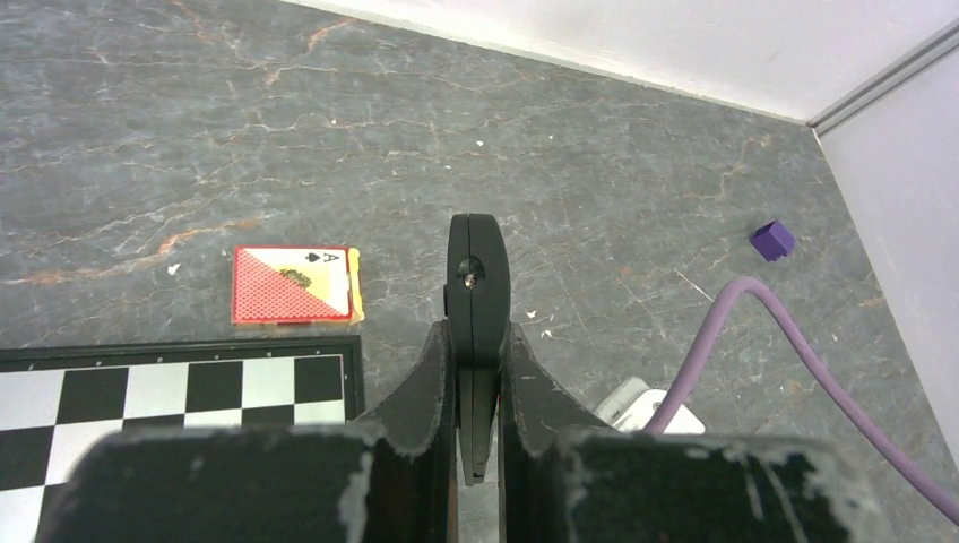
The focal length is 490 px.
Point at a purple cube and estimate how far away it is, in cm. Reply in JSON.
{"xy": [774, 242], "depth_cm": 63.6}
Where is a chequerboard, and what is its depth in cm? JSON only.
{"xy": [88, 393], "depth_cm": 31.9}
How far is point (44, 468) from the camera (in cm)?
29.8
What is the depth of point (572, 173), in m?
0.58
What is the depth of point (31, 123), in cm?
38.8
